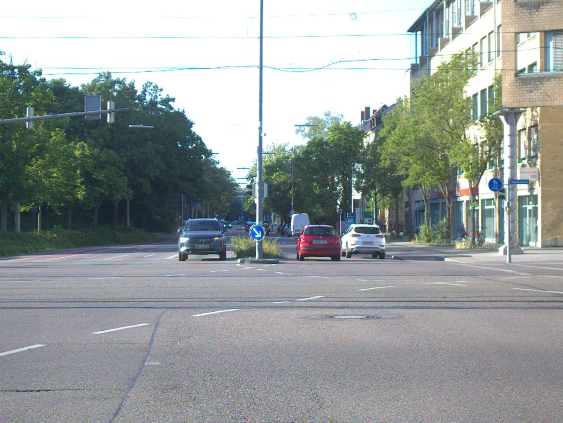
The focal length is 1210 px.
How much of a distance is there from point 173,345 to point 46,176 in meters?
66.0

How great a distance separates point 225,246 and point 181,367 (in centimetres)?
3805

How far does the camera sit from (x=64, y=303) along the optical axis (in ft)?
65.9

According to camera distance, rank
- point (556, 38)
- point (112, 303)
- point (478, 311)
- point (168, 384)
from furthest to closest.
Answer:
point (556, 38) > point (112, 303) > point (478, 311) > point (168, 384)

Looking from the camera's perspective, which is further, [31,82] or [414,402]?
[31,82]

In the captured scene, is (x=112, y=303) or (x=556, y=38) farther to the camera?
(x=556, y=38)

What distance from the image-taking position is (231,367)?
37.3ft

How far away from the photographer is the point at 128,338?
14.0m

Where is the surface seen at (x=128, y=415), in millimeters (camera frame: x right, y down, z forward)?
(-1111, 1464, 8727)

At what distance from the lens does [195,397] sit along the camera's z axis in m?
9.64

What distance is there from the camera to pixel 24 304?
1966 cm

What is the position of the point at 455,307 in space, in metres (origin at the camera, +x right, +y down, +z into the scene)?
(2.78, 1.51, 19.28)

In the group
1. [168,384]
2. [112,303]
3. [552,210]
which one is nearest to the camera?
[168,384]

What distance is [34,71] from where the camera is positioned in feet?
222

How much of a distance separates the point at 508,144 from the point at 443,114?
4.03 metres

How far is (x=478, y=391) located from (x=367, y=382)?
1.00m

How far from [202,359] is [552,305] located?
30.0ft

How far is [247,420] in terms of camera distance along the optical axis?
8601 mm

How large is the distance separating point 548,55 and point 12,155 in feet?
110

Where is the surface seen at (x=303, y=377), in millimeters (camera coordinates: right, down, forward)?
(195, 1453, 10645)

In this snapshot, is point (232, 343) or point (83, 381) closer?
point (83, 381)

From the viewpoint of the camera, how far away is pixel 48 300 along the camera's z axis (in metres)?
20.8

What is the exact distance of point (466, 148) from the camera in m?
66.6
